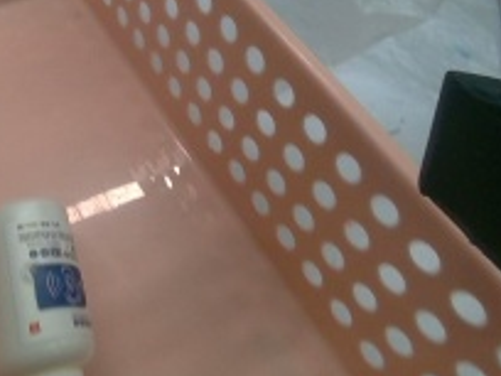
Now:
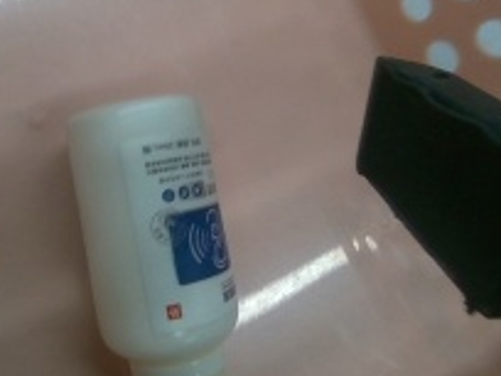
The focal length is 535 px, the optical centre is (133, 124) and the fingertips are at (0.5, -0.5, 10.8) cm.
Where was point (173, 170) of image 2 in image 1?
[37, 239]
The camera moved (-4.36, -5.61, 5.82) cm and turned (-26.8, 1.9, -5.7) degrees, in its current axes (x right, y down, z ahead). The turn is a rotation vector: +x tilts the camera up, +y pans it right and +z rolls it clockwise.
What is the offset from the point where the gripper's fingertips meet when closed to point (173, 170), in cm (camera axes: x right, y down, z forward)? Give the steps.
In image 1: (37, 239)
Lens distortion: small
Corrected for the turn = (37, 239) rotated by (26.8, -1.9, 5.7) degrees = (18, -27)
Disparity in y = -27 - 170 = -197 px
Pixels from centre = -27 - 124 = -151 px
Depth = (focal length · move down - pixels from centre · move ahead) / disparity = (535 · (-5.61) - (-151) · 5.82) / (-197) = (-3001.35 - (-878.82)) / (-197) = -2122.53 / (-197) = 10.8 cm
Right of the camera = (x - centre x) · depth / focal length = (173 - 133) · 10.8 / 535 = 0.8 cm
Down from the camera = (y - centre y) · depth / focal length = (170 - 124) · 10.8 / 535 = 0.9 cm
From the fingertips = (right, down, depth) - fingertips = (0.8, 0.9, 10.8) - (0.5, -0.5, 10.8) = (0.3, 1.4, 0.0) cm
Between the fingers? maybe
